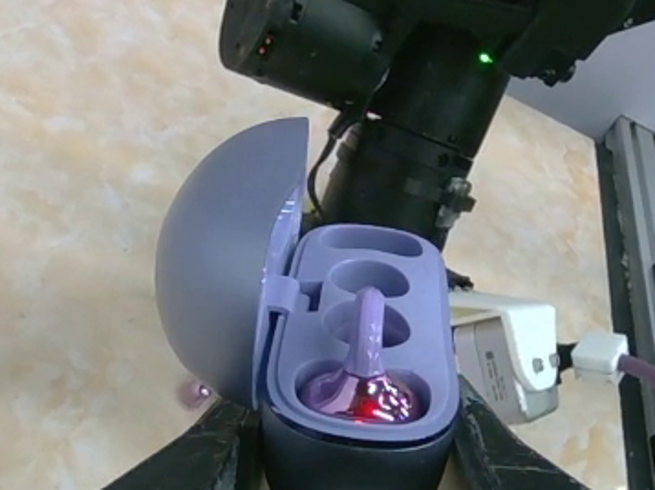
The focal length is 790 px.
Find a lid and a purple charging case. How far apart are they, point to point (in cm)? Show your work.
Lid: pixel (235, 213), depth ≈ 12.1 cm
Purple charging case: pixel (257, 286), depth ≈ 11.5 cm
Gap in the image plane ≈ 1.2 cm
Depth gap = 12.1 - 11.5 = 0.6 cm
Distance = √(gap in the image plane² + depth gap²) = √(1.2² + 0.6²) = 1.3 cm
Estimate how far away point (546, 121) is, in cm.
75.7
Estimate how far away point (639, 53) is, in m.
0.78
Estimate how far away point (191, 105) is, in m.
0.55
